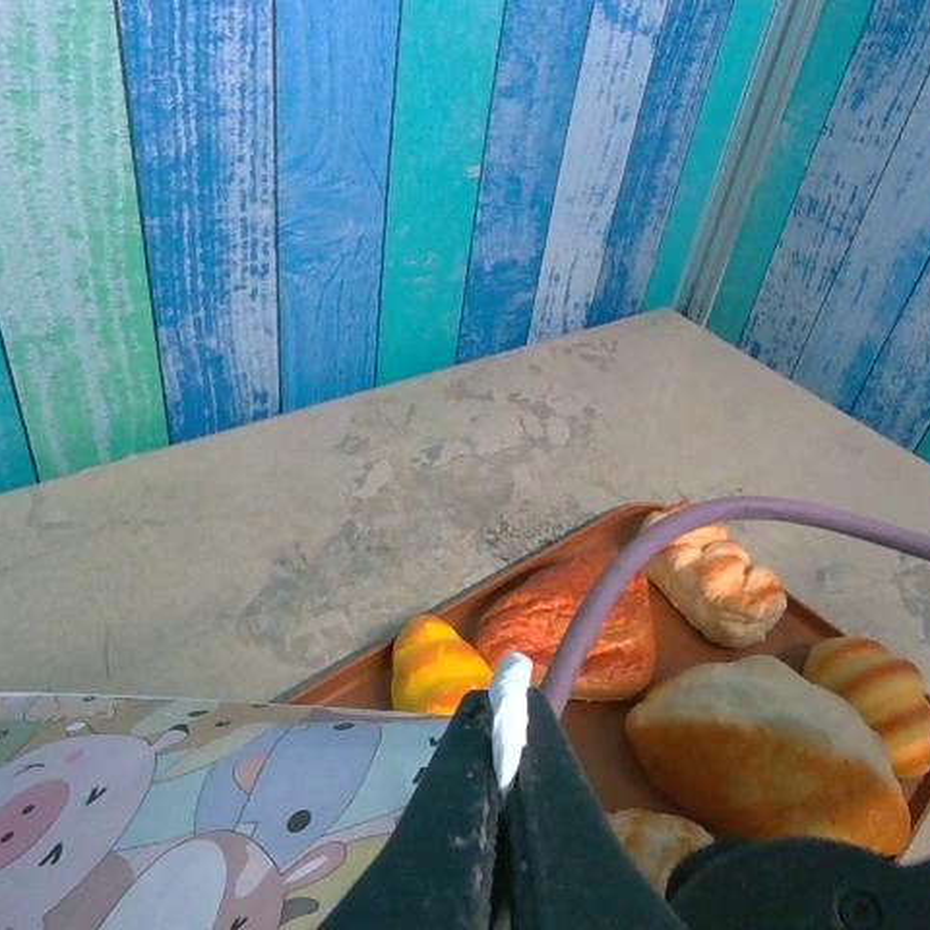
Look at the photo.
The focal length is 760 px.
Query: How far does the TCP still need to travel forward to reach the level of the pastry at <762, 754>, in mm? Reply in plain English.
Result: Depth-wise, along the approach, the pastry at <762, 754> lies in front of the fingers by 202 mm.
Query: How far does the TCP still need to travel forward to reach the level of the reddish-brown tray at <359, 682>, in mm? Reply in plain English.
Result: Depth-wise, along the approach, the reddish-brown tray at <359, 682> lies in front of the fingers by 260 mm.
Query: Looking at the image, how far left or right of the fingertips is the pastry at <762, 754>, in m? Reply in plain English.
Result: Centering the tool tip on the pastry at <762, 754> calls for a sideways translation of 0.132 m to the right.
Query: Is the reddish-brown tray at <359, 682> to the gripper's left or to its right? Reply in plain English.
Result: Relative to my fingers, the reddish-brown tray at <359, 682> is on my left.
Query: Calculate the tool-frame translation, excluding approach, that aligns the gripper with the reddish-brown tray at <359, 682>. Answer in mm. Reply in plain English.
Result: Aligning the claw with the reddish-brown tray at <359, 682> in the gripper frame takes 82 mm to the left and 236 mm down.
